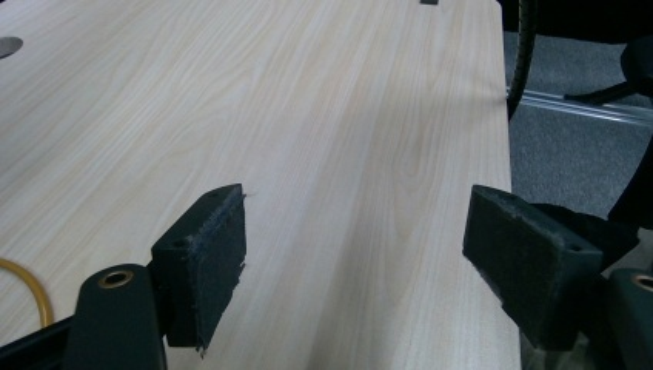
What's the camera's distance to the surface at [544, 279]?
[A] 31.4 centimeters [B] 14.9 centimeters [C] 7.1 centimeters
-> C
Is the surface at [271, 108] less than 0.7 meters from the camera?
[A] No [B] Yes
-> B
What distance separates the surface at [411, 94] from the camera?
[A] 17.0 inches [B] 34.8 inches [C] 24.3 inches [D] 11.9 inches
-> D
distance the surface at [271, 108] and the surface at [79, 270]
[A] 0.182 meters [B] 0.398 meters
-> A
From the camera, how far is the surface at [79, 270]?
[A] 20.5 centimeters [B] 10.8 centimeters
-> A
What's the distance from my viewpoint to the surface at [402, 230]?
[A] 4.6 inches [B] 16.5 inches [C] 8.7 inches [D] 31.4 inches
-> C
